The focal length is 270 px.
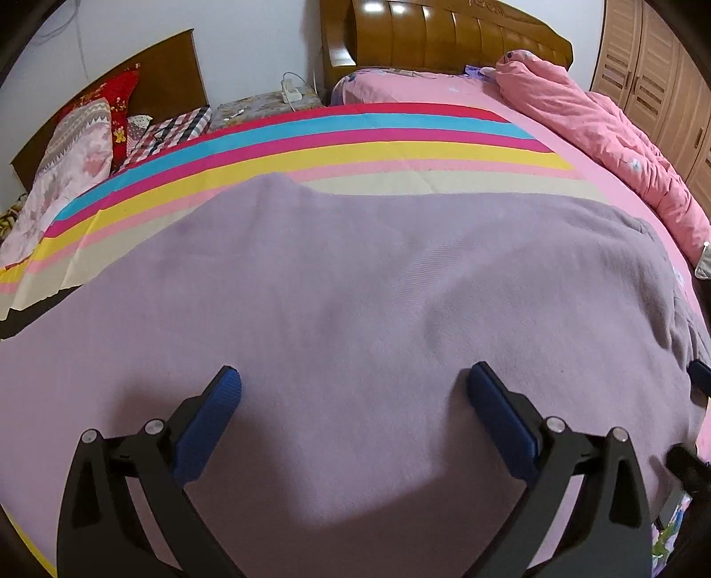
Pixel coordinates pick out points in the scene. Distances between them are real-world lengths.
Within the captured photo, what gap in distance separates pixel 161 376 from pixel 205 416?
0.061m

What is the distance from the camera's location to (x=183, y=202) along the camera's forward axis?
204 mm

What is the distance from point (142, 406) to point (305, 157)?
0.238 m

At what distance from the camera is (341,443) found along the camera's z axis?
96 mm

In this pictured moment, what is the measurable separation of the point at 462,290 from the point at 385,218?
6.5cm

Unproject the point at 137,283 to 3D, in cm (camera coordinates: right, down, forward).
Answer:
(-14.8, -0.7, 14.5)

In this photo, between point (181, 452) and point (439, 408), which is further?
point (439, 408)

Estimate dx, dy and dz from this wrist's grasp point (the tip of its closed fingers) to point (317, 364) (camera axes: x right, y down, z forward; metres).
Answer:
(-0.015, -0.005, -0.016)

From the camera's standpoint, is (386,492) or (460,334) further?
(460,334)

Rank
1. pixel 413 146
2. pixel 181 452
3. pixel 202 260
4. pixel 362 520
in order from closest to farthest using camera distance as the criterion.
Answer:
pixel 181 452 < pixel 362 520 < pixel 202 260 < pixel 413 146

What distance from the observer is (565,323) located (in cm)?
11.1

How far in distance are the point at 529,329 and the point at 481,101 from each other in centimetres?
98.2

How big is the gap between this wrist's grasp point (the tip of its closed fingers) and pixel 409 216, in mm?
94

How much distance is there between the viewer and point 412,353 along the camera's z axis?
0.372 feet

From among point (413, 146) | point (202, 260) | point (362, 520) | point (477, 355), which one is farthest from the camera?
point (413, 146)

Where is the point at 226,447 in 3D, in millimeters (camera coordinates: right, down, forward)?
(-54, 65, 94)

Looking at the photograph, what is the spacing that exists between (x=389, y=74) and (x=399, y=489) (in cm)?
123.4

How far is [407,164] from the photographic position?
22.5 centimetres

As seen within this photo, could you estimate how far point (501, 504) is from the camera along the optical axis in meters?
0.075

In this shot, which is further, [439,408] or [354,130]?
[354,130]

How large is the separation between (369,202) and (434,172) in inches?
3.67

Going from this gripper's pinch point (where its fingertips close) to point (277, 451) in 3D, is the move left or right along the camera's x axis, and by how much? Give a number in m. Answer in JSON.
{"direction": "left", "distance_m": 0.031}

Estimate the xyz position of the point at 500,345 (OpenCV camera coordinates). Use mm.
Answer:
(67, 23, 111)

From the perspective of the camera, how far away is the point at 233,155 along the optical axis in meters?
0.247

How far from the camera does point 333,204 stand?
0.166 m

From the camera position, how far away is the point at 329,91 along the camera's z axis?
3.368 ft

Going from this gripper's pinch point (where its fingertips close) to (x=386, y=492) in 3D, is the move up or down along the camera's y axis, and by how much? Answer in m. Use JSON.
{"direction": "down", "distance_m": 0.041}
